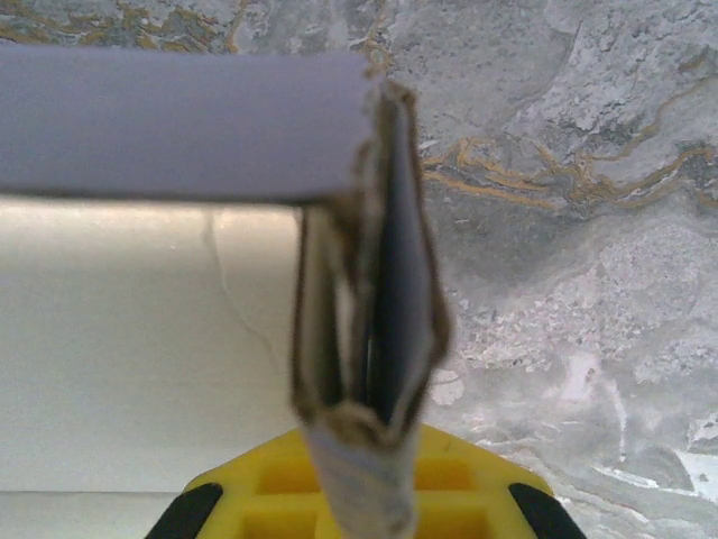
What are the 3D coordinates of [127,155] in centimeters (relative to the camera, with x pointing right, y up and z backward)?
(-6.6, 3.3, -12.4)

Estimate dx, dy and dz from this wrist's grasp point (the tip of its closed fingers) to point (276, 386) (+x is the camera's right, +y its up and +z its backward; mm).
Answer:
(-27, -1, -44)

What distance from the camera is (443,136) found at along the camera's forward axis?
0.432 feet

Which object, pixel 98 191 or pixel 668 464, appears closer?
pixel 98 191

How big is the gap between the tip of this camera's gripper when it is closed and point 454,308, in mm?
60

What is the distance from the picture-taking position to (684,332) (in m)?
0.147

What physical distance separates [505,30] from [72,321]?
0.156 m

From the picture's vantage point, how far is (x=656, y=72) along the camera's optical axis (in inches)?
5.26

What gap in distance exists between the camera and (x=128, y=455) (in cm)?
14.1

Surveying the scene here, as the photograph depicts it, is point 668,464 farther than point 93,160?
Yes

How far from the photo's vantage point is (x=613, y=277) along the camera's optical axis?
0.467 ft

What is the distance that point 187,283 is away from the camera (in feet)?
0.429

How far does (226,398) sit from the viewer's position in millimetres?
138

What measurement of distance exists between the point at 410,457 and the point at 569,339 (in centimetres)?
9.4

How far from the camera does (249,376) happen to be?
0.137 meters

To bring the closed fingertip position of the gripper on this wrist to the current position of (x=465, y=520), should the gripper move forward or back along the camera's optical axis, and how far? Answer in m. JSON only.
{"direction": "back", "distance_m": 0.034}

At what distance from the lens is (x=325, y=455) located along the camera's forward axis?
0.074 meters

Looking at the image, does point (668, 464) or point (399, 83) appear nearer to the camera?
point (399, 83)

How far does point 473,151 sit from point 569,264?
4.8 cm

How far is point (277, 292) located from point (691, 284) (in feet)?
0.446

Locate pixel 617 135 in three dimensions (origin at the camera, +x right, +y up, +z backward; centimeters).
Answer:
(8.0, 4.2, -13.6)

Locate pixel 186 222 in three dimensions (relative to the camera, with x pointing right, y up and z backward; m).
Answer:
(-0.051, 0.014, -0.128)

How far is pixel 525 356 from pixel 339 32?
0.116 meters

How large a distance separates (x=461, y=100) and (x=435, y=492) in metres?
0.109

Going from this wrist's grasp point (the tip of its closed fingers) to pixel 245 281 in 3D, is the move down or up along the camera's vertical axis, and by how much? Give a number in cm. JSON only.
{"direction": "up", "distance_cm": 3.2}
